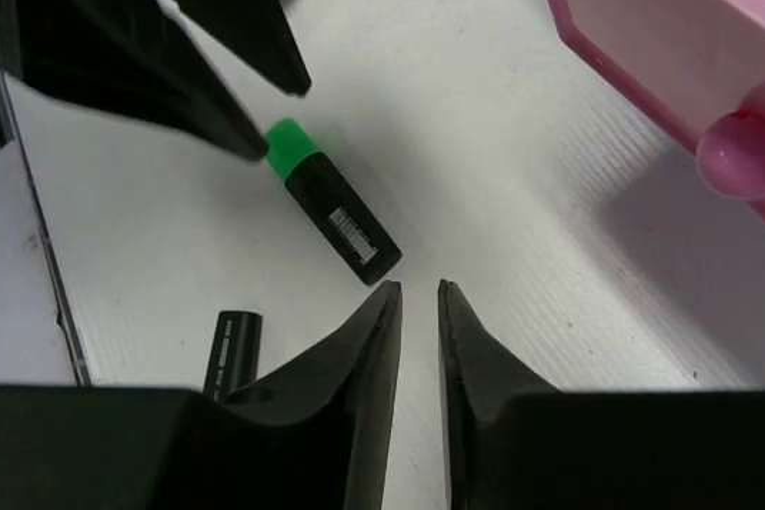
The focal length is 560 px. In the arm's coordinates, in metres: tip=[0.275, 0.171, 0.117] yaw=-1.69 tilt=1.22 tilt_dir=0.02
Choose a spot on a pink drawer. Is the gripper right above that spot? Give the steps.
Pink drawer: at (738, 2)
Spot straight below the gripper: (511, 339)
Gap right in the picture ~ 0.076 m
Gap up in the picture ~ 0.032 m
Picture right, in the arm's axes = (cos(yaw), sin(yaw)) = (cos(-1.69), sin(-1.69)) = (-0.119, -0.993)
Picture up, in the arm's axes = (-sin(yaw), cos(yaw)) = (0.993, -0.119)
Move = gap right * picture right + gap up * picture up = 0.076 * (-0.119, -0.993) + 0.032 * (0.993, -0.119) = (0.023, -0.079) m
Target = tip + move = (0.275, 0.171) + (0.023, -0.079) = (0.298, 0.092) m
Distance to move = sqrt(0.023**2 + (-0.079)**2) = 0.082 m
Lined up (within 0.02 m)? 0.082 >= 0.02, so no
